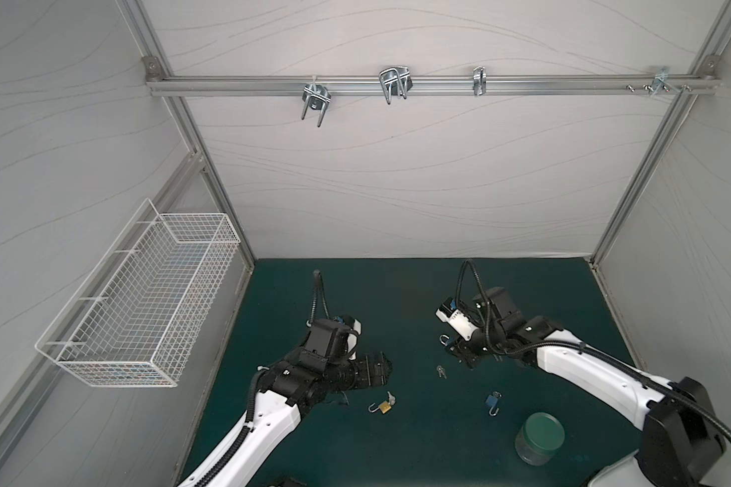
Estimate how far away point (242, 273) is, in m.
1.23
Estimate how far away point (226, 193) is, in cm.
105.7
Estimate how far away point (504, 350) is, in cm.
62.8
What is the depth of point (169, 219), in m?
0.78
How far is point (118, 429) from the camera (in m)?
0.70
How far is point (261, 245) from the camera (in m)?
1.21
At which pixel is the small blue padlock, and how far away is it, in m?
(492, 400), 0.923 m
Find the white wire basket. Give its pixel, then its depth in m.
(140, 315), 0.699 m
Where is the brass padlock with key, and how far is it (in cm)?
(385, 407), 90.1 cm
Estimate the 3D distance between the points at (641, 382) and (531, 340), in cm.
16.4
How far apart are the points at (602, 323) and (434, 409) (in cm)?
59.1
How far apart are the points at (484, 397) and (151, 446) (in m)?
0.76
